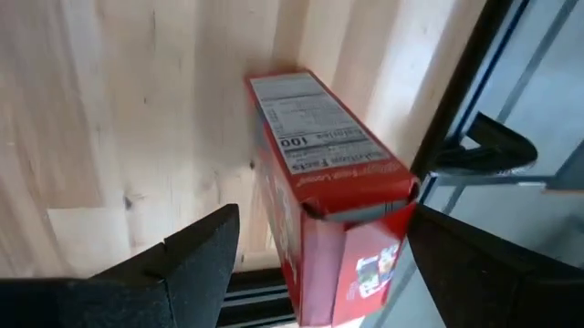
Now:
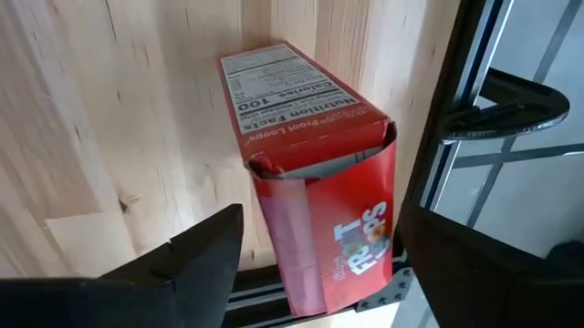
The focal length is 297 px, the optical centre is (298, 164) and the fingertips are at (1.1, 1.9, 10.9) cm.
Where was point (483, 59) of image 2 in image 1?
[474, 106]
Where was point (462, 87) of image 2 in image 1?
[453, 128]
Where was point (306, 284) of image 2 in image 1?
[322, 303]
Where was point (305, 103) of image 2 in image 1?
[342, 150]
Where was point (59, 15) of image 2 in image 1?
[105, 17]
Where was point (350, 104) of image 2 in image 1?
[382, 158]
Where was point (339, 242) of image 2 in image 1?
[358, 272]
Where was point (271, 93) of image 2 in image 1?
[309, 132]
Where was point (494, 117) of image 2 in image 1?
[476, 158]
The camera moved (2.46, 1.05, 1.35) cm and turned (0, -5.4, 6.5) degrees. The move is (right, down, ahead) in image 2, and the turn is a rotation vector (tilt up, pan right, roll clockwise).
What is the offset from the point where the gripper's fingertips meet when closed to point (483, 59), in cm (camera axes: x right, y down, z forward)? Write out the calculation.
Match in image 1: (474, 106)
Lens distortion: small
Without the rotation = (474, 106) rotated by (0, 5.4, -6.5) degrees = (506, 80)
Disparity in x = 506 - 483 = 23 px
Pixels from centre = 506 - 298 = 208 px
Depth = (focal length * move right - pixels from centre * move ahead) / disparity = (297 * 2.46 - 208 * 1.35) / 23 = (730.62 - 280.8) / 23 = 449.82 / 23 = 19.6 cm
Right of the camera ~ 12.4 cm
Down from the camera ~ -7.0 cm
Offset = (right, down, depth) - fingertips = (12.4, -7.0, 19.6) - (1.1, 1.9, 10.9) = (11.3, -8.9, 8.7) cm
Is that point where the fingertips would close? no
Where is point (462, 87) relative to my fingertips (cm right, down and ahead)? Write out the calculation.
Match in image 1: (453, 128)
Lens distortion: small
Without the rotation = (453, 128) rotated by (0, 5.4, -6.5) degrees = (485, 106)
Disparity in x = 485 - 462 = 23 px
Pixels from centre = 485 - 298 = 187 px
Depth = (focal length * move right - pixels from centre * move ahead) / disparity = (297 * 2.46 - 187 * 1.35) / 23 = (730.62 - 252.45) / 23 = 478.17 / 23 = 20.8 cm
Right of the camera ~ 11.6 cm
Down from the camera ~ -5.5 cm
Offset = (right, down, depth) - fingertips = (11.6, -5.5, 20.8) - (1.1, 1.9, 10.9) = (10.5, -7.4, 9.9) cm
Is that point where the fingertips would close? no
